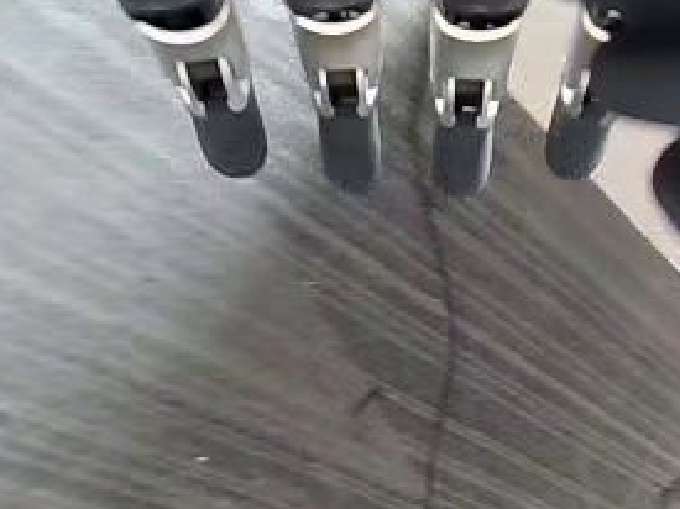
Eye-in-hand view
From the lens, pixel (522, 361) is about 92.0 cm away.
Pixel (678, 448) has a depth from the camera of 110.0 cm.
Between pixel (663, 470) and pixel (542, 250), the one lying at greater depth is pixel (663, 470).
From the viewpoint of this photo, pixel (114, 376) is 71.5 cm away.
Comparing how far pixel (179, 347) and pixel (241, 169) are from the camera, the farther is pixel (179, 347).
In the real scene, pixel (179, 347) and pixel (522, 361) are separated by 41.4 cm, point to point.
